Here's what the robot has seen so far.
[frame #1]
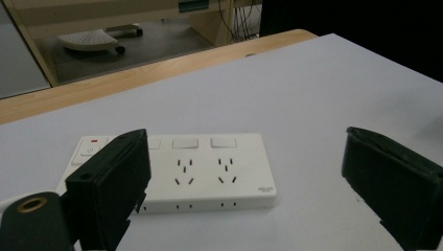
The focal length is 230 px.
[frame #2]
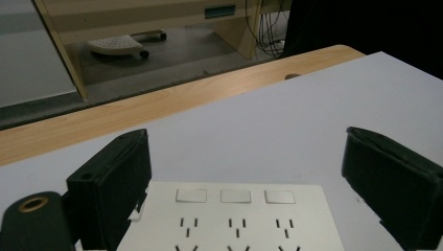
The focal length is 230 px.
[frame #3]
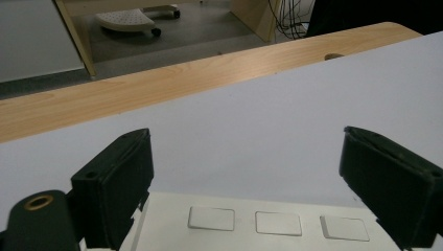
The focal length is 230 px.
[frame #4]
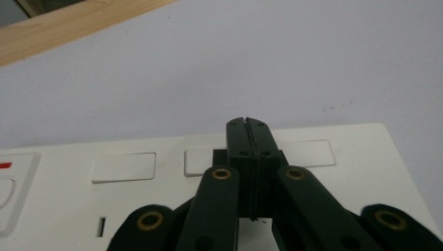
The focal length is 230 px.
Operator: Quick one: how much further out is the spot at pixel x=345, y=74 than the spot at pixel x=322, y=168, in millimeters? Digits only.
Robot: 62
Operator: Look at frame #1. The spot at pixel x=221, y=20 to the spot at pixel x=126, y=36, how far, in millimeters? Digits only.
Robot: 832
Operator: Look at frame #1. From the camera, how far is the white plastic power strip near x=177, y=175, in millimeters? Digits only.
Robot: 233
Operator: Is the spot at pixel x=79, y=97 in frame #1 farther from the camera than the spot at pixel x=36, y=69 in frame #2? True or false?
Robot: false
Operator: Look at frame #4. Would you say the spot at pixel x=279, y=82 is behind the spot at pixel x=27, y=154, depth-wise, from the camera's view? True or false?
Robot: true
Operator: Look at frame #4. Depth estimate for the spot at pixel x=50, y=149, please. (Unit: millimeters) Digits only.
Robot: 116
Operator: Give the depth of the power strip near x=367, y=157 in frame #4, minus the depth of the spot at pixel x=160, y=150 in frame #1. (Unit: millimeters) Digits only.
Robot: -141
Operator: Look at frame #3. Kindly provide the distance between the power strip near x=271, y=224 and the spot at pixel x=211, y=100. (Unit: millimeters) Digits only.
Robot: 156
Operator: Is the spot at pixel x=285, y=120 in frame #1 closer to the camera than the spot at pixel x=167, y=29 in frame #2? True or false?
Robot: true
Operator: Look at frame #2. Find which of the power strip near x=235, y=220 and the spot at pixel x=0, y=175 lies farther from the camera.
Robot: spot at pixel x=0, y=175
